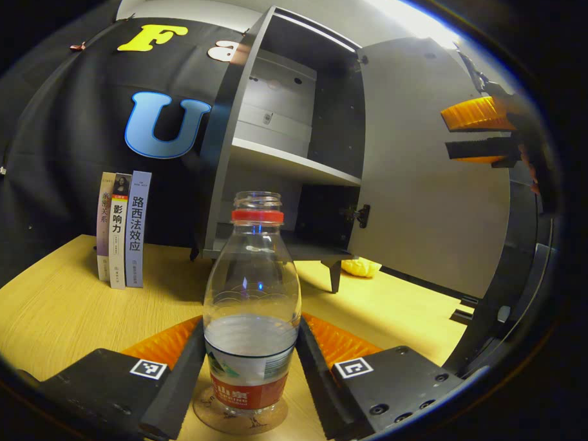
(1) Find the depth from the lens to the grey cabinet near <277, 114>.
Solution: 64.2 centimeters.
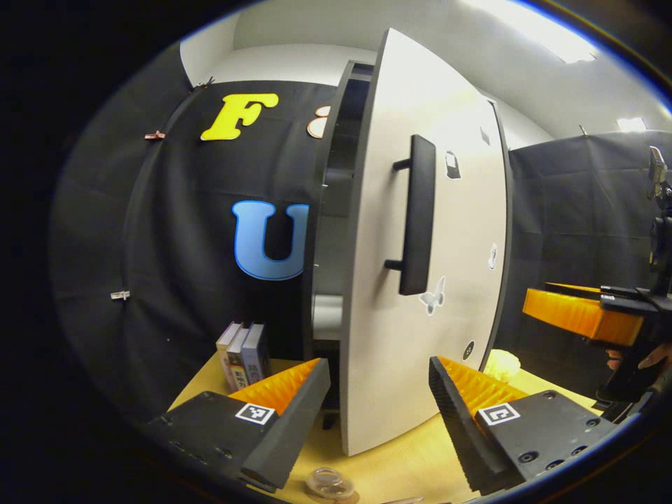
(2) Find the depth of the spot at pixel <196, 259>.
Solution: 72.3 centimeters.
